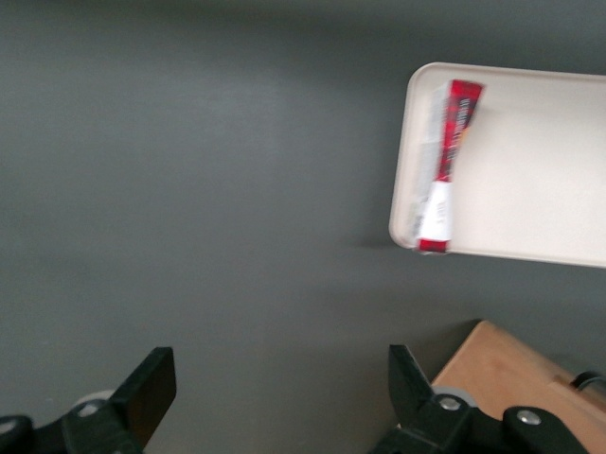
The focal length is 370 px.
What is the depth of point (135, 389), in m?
0.115
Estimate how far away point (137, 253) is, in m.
0.601
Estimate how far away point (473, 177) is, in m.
0.540
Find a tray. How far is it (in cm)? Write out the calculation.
Position in the image: (528, 172)
Endpoints: (496, 256), (512, 69)
Apparent span = sqrt((512 - 496)^2 + (256 - 69)^2) = 188 px
Actual span ≈ 26.9 cm
Depth = focal length * actual span / apparent span = 370 * 26.9 / 188 = 52.9 cm
